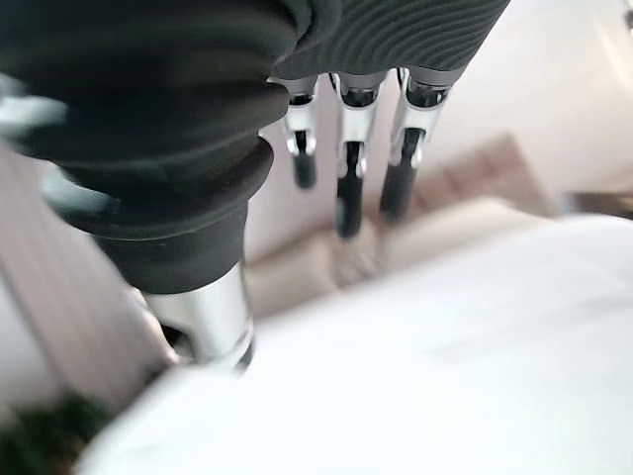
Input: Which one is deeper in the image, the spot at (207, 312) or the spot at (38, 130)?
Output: the spot at (207, 312)
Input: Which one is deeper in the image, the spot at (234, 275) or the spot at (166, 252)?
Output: the spot at (234, 275)
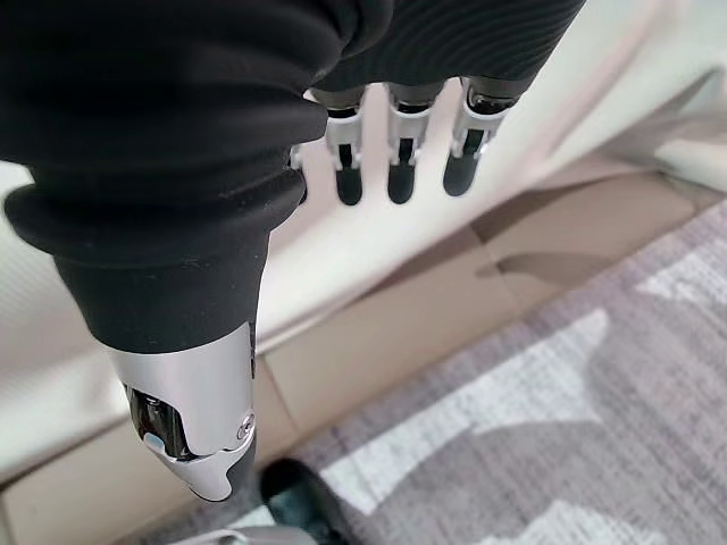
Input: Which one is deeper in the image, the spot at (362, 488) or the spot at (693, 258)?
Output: the spot at (693, 258)
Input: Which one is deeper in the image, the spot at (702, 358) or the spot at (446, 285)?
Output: the spot at (702, 358)
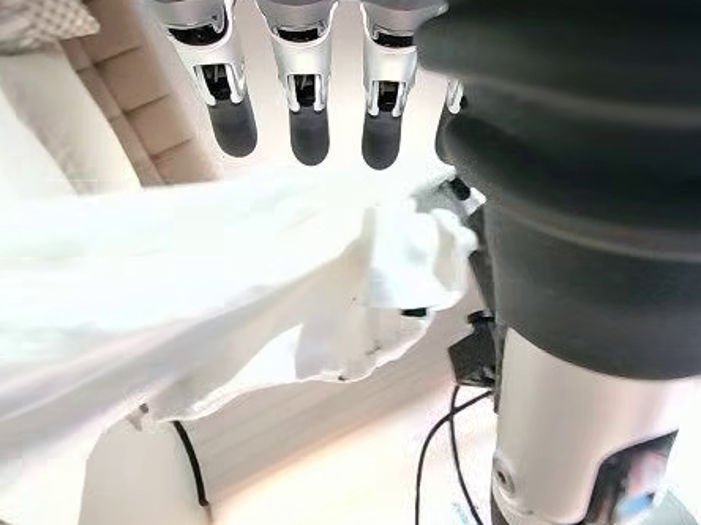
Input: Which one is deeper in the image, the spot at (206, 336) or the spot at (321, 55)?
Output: the spot at (321, 55)
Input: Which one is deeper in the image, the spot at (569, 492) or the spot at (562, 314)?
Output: the spot at (569, 492)
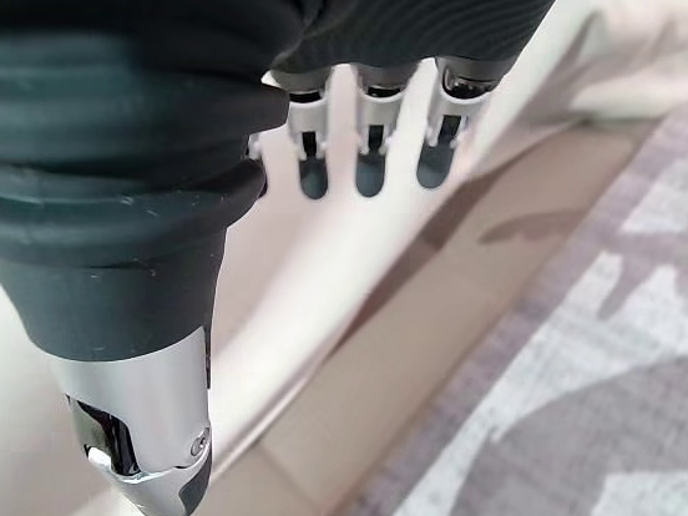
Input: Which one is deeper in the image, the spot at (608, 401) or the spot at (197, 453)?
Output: the spot at (608, 401)
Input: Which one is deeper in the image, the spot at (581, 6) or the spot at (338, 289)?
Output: the spot at (581, 6)
